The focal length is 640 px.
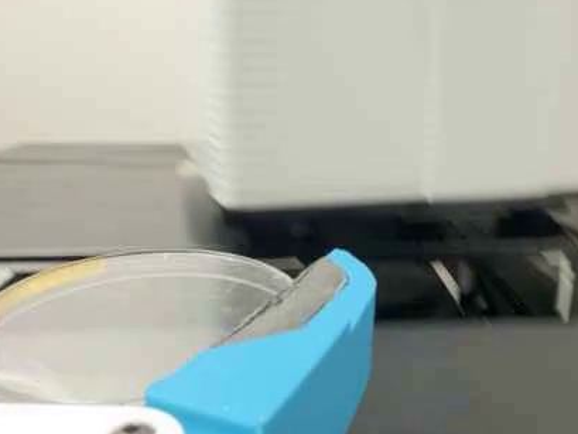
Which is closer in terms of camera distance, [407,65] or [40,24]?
[407,65]

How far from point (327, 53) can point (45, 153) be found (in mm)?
665

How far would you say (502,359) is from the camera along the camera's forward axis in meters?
0.274

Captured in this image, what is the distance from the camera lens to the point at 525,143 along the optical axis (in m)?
0.373

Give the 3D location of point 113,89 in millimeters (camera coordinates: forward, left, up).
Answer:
(1067, 286, 209)

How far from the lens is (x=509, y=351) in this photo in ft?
0.923

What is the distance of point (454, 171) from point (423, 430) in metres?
0.181

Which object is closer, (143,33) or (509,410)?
(509,410)

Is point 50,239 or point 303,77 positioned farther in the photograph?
point 50,239

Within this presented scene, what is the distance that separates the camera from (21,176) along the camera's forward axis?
726 mm

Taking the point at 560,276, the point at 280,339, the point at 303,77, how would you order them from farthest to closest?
the point at 560,276 > the point at 303,77 > the point at 280,339

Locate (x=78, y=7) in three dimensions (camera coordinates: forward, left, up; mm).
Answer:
(1033, 331, 330)

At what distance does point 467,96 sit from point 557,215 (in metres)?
0.170

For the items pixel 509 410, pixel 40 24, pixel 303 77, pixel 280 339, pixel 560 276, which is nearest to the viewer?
pixel 280 339

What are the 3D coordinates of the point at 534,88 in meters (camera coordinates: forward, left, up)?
(0.363, -0.143, 0.075)

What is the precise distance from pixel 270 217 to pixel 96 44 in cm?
78.5

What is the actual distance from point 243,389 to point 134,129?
1052mm

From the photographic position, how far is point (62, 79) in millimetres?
1063

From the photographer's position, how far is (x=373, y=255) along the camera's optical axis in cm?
42.0

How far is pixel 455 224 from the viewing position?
1.472ft

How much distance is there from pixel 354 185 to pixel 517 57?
4.66 inches

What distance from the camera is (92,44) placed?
1048mm

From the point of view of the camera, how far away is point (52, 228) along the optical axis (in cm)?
49.4
